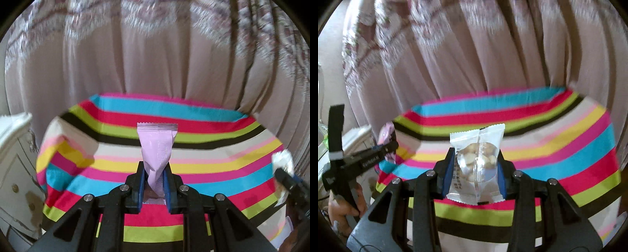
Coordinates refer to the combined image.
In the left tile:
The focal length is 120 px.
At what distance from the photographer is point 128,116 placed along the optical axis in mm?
503

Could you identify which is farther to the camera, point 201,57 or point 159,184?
point 201,57

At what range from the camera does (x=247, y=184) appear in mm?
305

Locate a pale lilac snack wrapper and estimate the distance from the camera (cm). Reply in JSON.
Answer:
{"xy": [157, 147], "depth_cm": 10.2}

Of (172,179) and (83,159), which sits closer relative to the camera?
(172,179)

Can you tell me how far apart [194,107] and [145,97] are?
0.226 m

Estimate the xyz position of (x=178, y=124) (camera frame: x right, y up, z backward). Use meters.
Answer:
(0.112, 0.039, -0.519)

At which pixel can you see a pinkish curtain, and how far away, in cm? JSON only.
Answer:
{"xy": [155, 58], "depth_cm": 39.1}

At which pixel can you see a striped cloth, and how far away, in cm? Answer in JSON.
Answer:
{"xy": [194, 124], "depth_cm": 52.2}

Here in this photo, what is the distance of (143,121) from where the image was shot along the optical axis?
0.505 metres

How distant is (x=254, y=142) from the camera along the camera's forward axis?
382mm

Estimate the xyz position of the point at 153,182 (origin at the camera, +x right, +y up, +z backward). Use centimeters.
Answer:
(0.0, -4.5, -10.3)

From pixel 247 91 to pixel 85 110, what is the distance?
2.304ft

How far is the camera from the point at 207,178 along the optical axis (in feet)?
1.125

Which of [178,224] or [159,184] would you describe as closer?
[159,184]

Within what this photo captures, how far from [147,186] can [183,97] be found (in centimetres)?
48.6

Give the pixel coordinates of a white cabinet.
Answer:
(15, 164)

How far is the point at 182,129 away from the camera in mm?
520

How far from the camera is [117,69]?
44.0cm

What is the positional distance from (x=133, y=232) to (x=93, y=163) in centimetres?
25.8

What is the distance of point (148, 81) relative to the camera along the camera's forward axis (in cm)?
46.6
